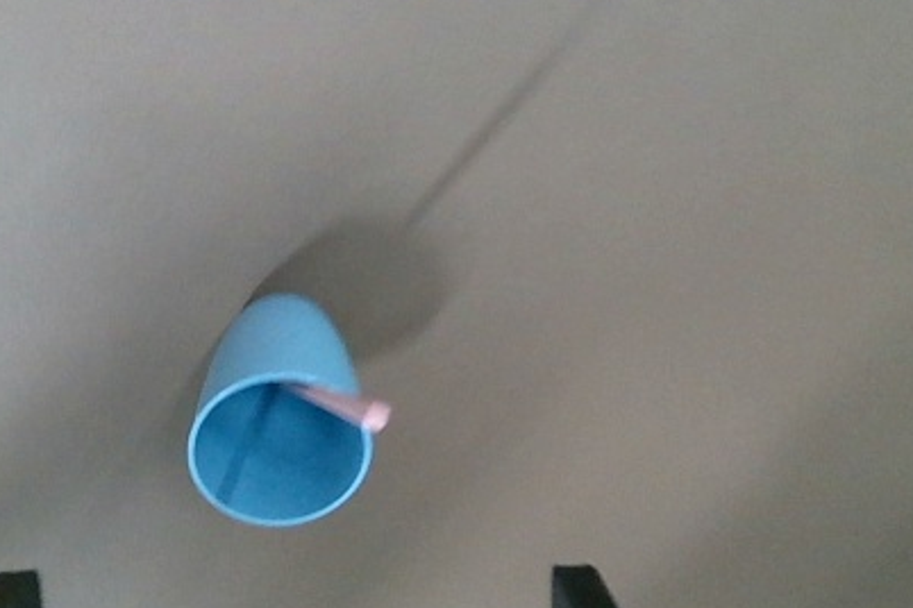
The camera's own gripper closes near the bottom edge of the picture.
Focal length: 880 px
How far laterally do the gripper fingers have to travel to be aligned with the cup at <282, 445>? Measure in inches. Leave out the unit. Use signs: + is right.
-1
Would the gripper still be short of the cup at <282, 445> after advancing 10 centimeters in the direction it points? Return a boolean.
true
